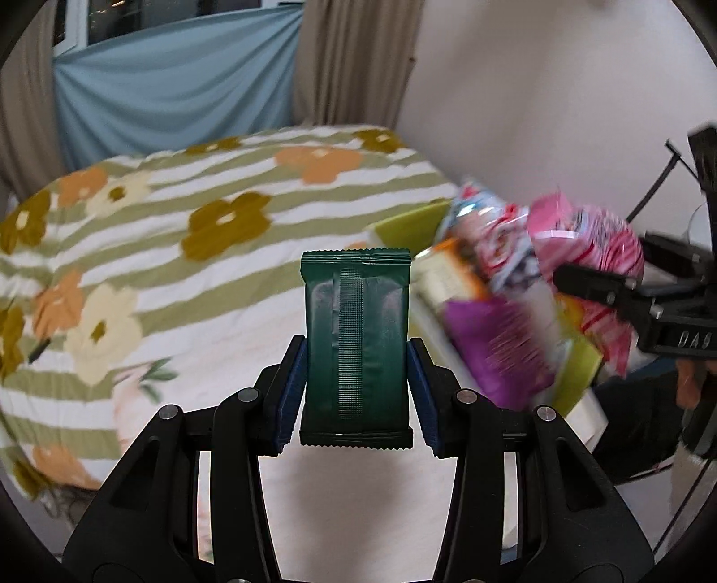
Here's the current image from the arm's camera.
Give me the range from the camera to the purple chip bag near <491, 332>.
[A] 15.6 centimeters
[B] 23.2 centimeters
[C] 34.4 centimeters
B
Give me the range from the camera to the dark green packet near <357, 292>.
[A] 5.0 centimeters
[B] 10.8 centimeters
B
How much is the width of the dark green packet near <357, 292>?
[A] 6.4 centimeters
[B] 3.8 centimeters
B
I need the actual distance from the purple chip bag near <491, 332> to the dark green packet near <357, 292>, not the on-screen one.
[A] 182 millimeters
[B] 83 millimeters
A
